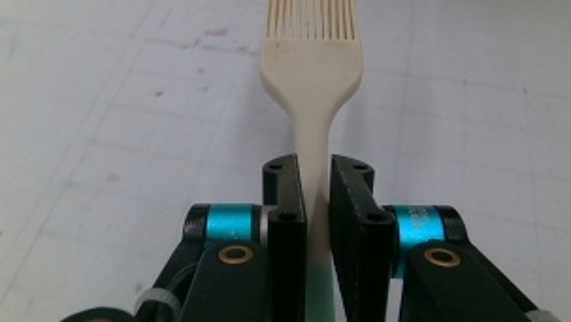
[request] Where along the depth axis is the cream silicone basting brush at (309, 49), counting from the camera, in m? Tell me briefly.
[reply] The cream silicone basting brush at (309, 49) lies at roughly 0.124 metres from the camera.
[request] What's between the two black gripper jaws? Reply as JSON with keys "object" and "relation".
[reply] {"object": "brush handle", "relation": "between the gripper jaws"}
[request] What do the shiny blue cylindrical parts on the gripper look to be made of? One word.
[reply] Metal
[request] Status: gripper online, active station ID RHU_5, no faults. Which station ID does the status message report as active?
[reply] The active station ID is RHU_5.
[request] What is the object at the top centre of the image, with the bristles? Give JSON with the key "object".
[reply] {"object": "basting brush"}
